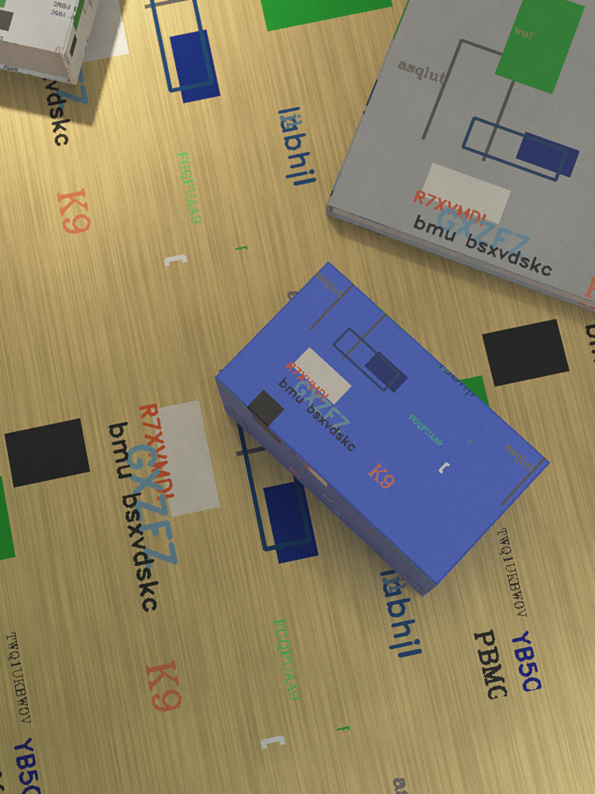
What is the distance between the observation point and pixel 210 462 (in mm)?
668

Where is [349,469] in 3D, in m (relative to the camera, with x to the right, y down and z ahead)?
(0.021, 0.029, 0.589)

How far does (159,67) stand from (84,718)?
310mm

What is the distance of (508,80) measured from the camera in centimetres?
68.7

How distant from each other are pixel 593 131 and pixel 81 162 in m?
0.244

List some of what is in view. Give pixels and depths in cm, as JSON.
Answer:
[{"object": "box", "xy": [377, 429], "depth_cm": 59.2}]

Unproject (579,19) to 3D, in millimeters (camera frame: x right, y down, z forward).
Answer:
(135, -180, 692)

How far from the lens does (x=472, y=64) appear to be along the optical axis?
27.10 inches

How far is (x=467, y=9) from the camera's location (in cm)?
69.4

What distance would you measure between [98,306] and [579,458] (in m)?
0.235

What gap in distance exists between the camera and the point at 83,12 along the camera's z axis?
688 mm

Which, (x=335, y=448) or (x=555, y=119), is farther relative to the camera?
(x=555, y=119)

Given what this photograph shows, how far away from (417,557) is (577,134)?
228 millimetres

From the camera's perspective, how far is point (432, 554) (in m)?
0.582

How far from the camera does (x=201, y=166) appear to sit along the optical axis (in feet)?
2.283

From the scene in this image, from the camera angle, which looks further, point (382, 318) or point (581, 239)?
point (581, 239)

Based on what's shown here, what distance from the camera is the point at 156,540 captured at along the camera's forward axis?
2.170ft
